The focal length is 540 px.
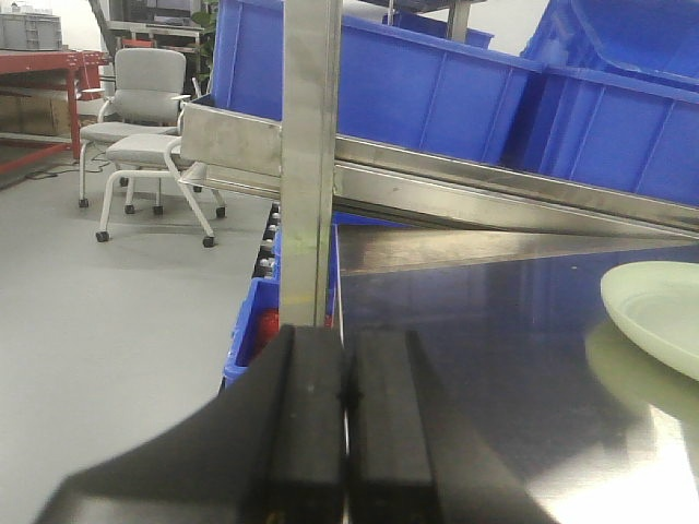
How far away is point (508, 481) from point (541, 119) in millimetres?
814

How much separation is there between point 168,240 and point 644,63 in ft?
6.583

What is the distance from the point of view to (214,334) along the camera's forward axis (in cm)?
176.1

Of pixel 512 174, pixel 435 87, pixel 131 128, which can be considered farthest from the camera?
pixel 131 128

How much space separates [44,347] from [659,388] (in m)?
1.684

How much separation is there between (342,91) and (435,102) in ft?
0.454

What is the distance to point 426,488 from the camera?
0.068 m

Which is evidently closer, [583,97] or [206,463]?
[206,463]

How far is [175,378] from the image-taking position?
60.36 inches

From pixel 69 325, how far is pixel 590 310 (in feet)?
5.549

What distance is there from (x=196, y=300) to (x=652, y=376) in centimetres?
175.5

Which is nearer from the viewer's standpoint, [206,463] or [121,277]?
[206,463]

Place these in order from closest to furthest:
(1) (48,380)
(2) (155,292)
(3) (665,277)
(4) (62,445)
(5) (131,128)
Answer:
1. (3) (665,277)
2. (4) (62,445)
3. (1) (48,380)
4. (2) (155,292)
5. (5) (131,128)

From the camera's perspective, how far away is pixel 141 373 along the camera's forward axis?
153.8cm

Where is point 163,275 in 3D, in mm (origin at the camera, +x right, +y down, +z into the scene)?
(-682, 148, 2136)

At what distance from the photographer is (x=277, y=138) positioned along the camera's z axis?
26.63 inches

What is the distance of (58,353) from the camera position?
5.283 ft

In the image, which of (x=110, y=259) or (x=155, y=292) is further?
(x=110, y=259)

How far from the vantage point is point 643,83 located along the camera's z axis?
71.2 cm

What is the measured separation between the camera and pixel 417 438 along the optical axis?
7.8 centimetres

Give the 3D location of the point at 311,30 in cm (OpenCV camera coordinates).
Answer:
(-2.7, -22.8, 59.7)

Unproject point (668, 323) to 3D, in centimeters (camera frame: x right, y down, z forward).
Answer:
(27.7, 7.2, 45.6)

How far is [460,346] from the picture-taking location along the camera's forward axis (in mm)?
395
